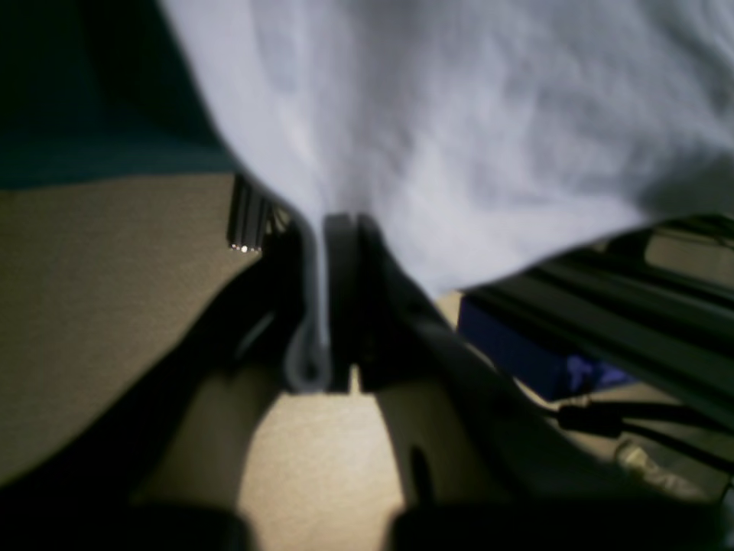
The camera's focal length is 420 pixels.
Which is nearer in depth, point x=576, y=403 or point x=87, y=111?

Point x=87, y=111

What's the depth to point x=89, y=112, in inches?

3.8 inches

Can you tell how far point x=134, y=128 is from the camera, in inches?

4.0 inches

